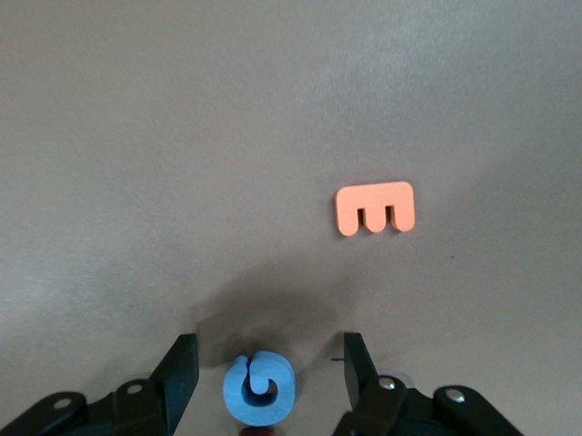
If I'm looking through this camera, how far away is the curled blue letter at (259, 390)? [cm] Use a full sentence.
From where the picture was taken, the curled blue letter at (259, 390) is about 15.1 cm away.
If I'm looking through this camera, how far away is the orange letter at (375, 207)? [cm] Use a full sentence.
From where the picture was taken, the orange letter at (375, 207) is about 14.4 cm away.
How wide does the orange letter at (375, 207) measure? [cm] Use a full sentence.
The width of the orange letter at (375, 207) is 2.0 cm.
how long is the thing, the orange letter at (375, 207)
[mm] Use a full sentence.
The overall length of the orange letter at (375, 207) works out to 32 mm.
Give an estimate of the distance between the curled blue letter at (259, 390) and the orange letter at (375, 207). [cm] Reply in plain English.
Straight-line distance, the curled blue letter at (259, 390) to the orange letter at (375, 207): 9.2 cm.
